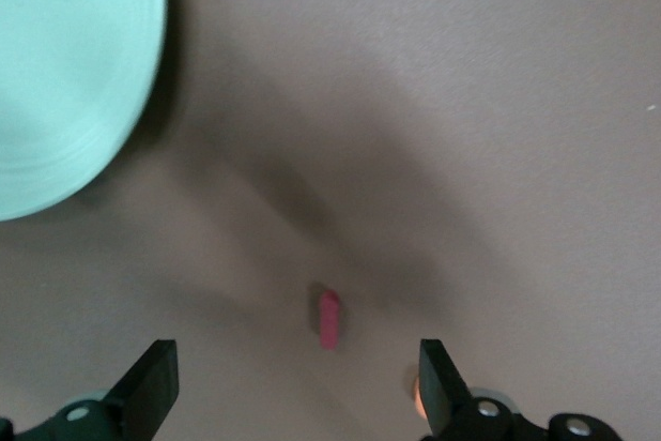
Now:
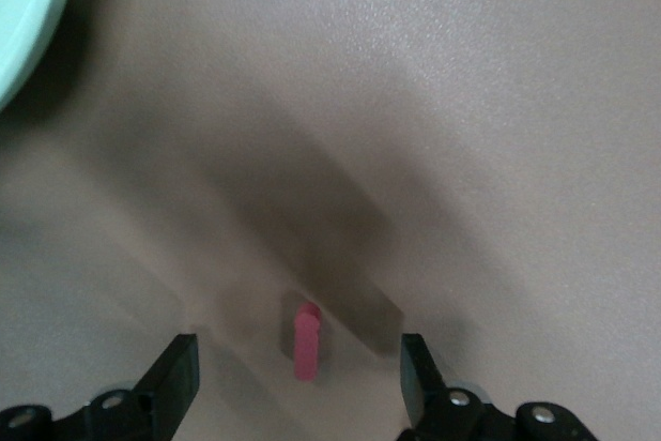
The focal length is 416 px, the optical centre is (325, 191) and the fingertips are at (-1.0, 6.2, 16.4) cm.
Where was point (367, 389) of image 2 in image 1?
[379, 353]
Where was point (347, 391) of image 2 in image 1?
[363, 355]
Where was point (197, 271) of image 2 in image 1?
[246, 265]
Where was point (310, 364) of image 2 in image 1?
[332, 337]
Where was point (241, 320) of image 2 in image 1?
[278, 302]
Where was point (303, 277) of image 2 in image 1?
[325, 269]
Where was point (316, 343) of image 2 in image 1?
[336, 321]
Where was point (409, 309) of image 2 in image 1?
[414, 291]
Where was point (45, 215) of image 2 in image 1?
[149, 219]
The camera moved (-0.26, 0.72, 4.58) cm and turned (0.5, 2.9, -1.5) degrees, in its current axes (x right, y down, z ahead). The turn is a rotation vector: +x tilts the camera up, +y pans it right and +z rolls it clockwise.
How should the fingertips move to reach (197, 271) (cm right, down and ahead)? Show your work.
Match in image 1: (246, 265)
Lens distortion: small
Corrected for the turn = (246, 265) rotated by (-0.5, -2.9, 1.5) degrees = (222, 267)
Disparity in x = 222 - 197 = 25 px
Pixels from centre = 222 - 325 = -103 px
Depth = (focal length * move right - pixels from centre * move ahead) / disparity = (416 * (-0.26) - (-103) * 4.58) / 25 = (-108.16 - (-471.74)) / 25 = 363.58 / 25 = 14.5 cm
Right of the camera = (x - centre x) * depth / focal length = (197 - 325) * 14.5 / 416 = -4.5 cm
Down from the camera = (y - centre y) * depth / focal length = (271 - 191) * 14.5 / 416 = 2.8 cm
Offset = (right, down, depth) - fingertips = (-4.5, 2.8, 14.5) - (-1.0, 6.2, 16.4) = (-3.5, -3.4, -1.9) cm
Would the fingertips close on that exact spot? no
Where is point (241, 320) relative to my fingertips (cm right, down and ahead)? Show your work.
Match in image 1: (278, 302)
Lens distortion: small
Corrected for the turn = (278, 302) rotated by (-0.5, -2.9, 1.5) degrees = (253, 305)
Disparity in y = 305 - 320 = -15 px
Pixels from centre = 305 - 191 = 114 px
Depth = (focal length * move down - pixels from centre * move ahead) / disparity = (416 * 0.72 - 114 * 4.58) / (-15) = (299.52 - 522.12) / (-15) = -222.6 / (-15) = 14.8 cm
Right of the camera = (x - centre x) * depth / focal length = (241 - 325) * 14.8 / 416 = -3.0 cm
Down from the camera = (y - centre y) * depth / focal length = (320 - 191) * 14.8 / 416 = 4.6 cm
Offset = (right, down, depth) - fingertips = (-3.0, 4.6, 14.8) - (-1.0, 6.2, 16.4) = (-2.0, -1.6, -1.6) cm
Would the fingertips close on that exact spot? maybe
